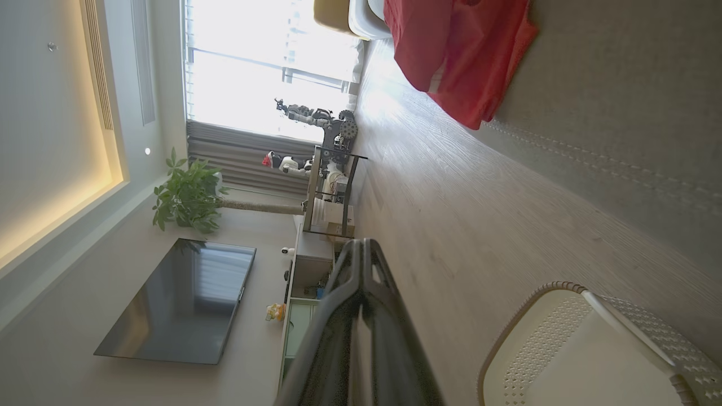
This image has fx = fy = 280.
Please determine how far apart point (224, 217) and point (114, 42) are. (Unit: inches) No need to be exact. 79 inches
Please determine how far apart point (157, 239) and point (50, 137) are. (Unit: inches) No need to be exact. 48 inches
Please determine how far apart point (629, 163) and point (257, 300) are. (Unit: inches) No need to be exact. 100 inches
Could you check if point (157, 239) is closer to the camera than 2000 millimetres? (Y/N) N
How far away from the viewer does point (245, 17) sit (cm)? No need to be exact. 316 centimetres
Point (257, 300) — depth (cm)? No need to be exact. 233 centimetres
